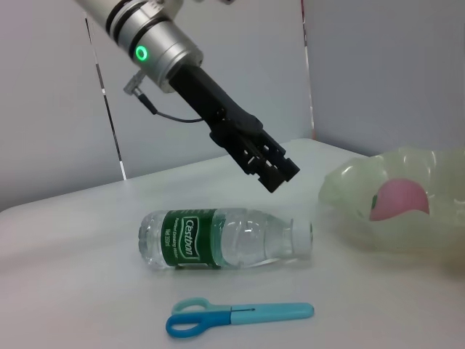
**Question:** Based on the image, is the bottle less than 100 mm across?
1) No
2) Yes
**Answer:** 2) Yes

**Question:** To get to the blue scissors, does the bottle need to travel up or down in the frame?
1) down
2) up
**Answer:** 1) down

